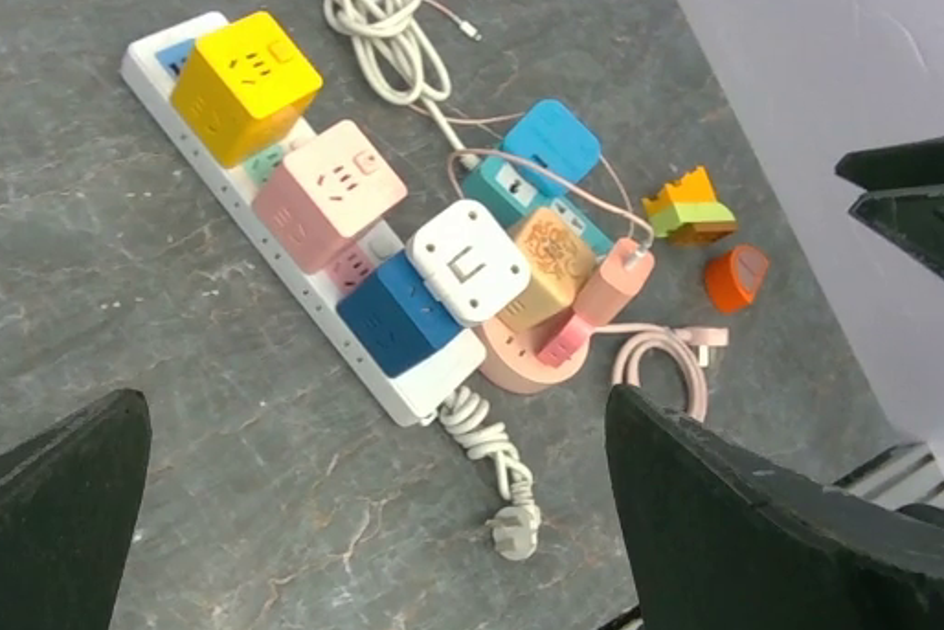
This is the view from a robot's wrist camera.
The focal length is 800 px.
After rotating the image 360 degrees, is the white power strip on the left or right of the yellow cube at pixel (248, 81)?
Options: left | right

right

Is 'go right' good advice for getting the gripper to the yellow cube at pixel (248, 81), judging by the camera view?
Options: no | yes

no

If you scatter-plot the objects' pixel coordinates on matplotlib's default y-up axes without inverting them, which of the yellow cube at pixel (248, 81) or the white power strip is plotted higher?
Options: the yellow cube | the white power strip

the white power strip

